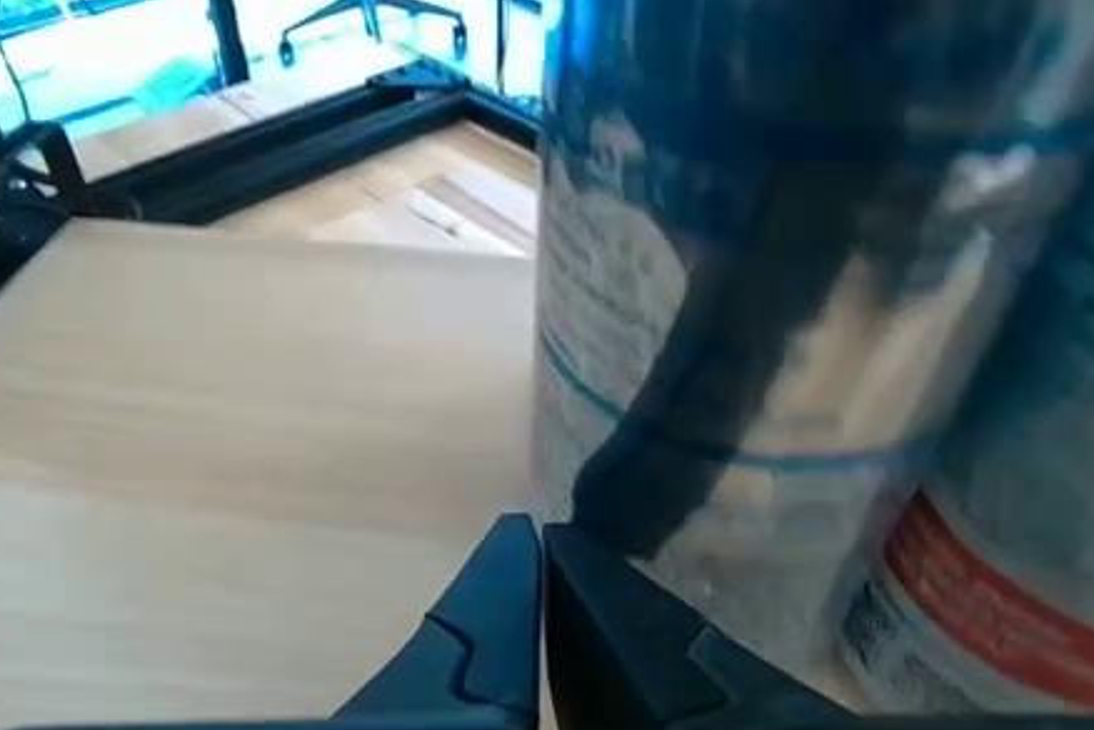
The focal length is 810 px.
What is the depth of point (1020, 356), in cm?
9.0
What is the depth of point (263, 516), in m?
0.17
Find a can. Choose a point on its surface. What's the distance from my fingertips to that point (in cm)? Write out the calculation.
Where the fingertips would meet: pixel (559, 547), depth ≈ 10.9 cm
Can: pixel (827, 118), depth ≈ 7.1 cm
Forward = object depth - fingertip depth = 7.1 - 10.9 = -3.8 cm
Right of the fingertips ≈ 2.0 cm
Down from the fingertips ≈ -4.4 cm
Straight-line distance = √(forward² + right² + down²) = √((-3.8)² + 2.0² + (-4.4)²) = 6.1 cm
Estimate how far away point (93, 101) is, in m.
2.64
